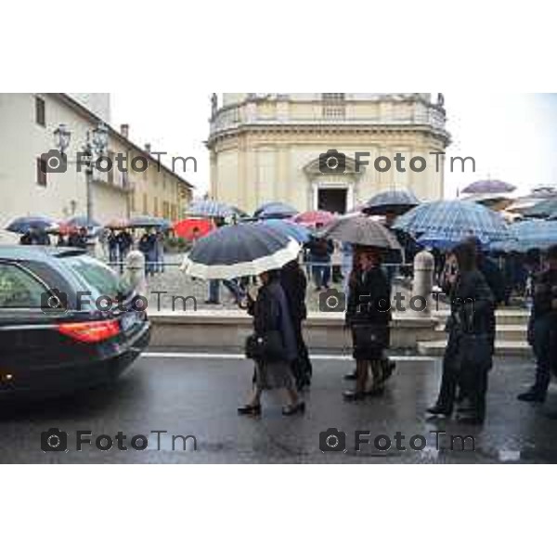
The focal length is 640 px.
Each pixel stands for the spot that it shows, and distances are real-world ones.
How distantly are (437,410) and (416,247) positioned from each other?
463 centimetres

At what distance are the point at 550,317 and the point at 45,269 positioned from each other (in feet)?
14.0

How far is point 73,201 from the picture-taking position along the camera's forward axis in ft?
65.0

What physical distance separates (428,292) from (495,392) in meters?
2.15

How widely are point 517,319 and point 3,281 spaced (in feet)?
19.8

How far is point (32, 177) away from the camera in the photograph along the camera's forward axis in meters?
14.2

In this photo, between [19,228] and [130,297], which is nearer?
[130,297]

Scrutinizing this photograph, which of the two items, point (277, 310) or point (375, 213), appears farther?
point (375, 213)

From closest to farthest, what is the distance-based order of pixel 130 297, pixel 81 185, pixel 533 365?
pixel 130 297 < pixel 533 365 < pixel 81 185

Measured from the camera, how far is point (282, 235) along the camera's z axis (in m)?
4.95

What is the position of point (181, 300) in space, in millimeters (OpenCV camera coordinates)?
(-1342, 302, 8859)

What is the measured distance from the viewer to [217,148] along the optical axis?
24.2 meters

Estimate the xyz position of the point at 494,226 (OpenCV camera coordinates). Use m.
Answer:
(2.14, -0.51, 6.34)

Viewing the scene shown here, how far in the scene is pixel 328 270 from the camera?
945 cm

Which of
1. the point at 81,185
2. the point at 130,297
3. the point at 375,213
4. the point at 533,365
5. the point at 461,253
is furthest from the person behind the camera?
the point at 81,185

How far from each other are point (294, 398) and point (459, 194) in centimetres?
693

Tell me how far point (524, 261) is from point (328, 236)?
437 cm

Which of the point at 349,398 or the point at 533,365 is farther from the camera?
the point at 533,365

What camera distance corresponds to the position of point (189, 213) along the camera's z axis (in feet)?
36.8

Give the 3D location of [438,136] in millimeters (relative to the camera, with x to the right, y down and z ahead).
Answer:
(5126, -4562, 20500)

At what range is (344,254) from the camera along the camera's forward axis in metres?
8.66

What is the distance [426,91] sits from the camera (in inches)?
218

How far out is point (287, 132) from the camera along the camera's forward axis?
23.2 meters
